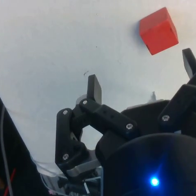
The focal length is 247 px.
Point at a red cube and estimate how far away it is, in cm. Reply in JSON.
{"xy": [158, 30], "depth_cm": 40.0}
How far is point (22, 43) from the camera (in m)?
0.498
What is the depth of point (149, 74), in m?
0.521
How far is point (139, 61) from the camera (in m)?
0.501
